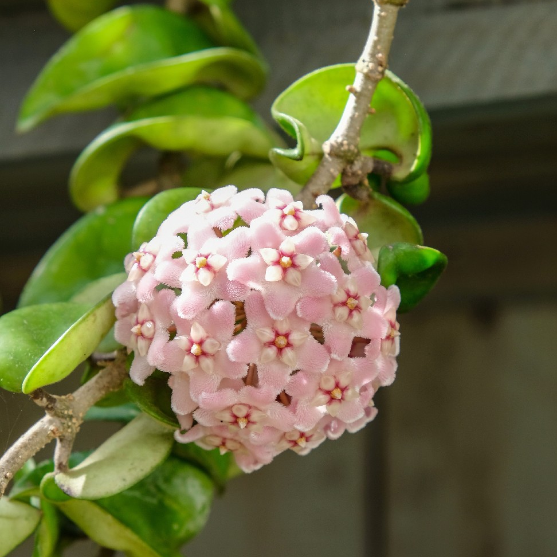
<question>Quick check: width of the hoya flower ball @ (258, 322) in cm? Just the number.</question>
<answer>4.5</answer>
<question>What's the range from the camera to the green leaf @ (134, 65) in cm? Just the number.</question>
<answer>28.1</answer>
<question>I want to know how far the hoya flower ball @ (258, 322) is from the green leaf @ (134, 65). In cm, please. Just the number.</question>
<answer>9.9</answer>
